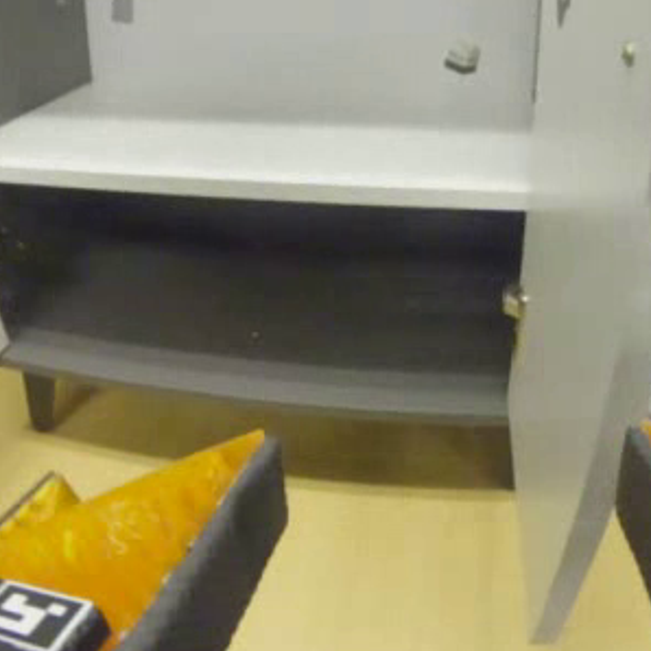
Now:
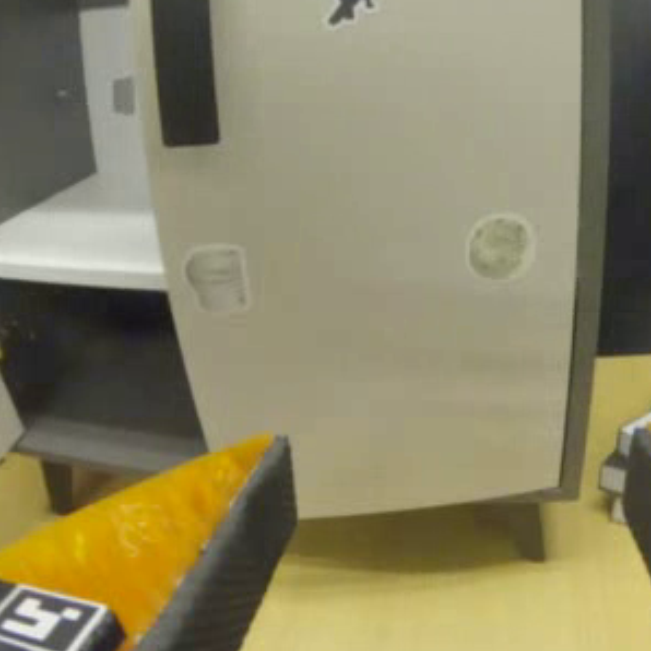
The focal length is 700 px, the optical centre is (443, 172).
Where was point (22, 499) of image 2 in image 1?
[2, 412]
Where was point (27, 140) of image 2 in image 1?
[24, 46]
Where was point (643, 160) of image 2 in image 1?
hidden
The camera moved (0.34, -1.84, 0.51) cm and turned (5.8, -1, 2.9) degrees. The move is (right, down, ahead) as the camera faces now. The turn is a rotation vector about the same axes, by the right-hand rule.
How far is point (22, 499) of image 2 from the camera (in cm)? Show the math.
In image 1: (2, 412)
Lens distortion: too large to triangulate
Estimated depth ≈ 57.6 cm
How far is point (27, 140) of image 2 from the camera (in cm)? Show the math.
In image 1: (24, 46)
Lens distortion: too large to triangulate
Estimated depth ≈ 57.4 cm
